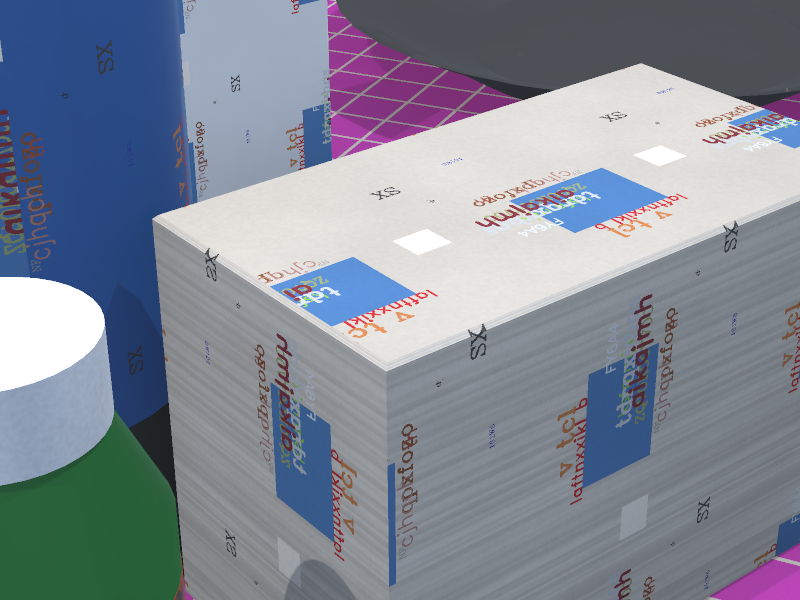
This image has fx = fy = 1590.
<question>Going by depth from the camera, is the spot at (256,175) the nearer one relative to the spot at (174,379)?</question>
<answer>no</answer>
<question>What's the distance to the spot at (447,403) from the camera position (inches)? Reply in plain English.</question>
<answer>Looks like 9.2 in.</answer>
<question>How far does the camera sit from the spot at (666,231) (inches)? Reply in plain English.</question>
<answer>About 10.2 in from the camera.</answer>
